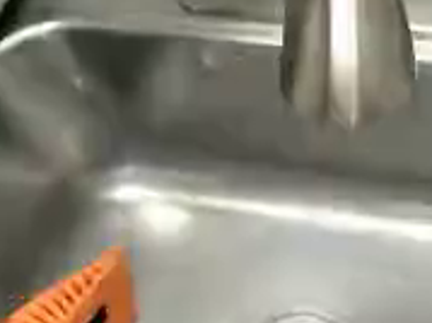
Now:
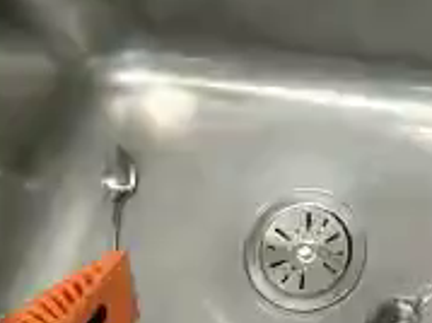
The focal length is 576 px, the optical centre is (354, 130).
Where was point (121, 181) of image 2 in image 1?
hidden
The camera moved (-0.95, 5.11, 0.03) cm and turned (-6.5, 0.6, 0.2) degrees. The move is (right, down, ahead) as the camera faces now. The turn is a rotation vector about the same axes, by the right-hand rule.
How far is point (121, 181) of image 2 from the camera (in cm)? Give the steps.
Same point in image 1: hidden, so can't triangulate
Estimated depth ~ 53.5 cm
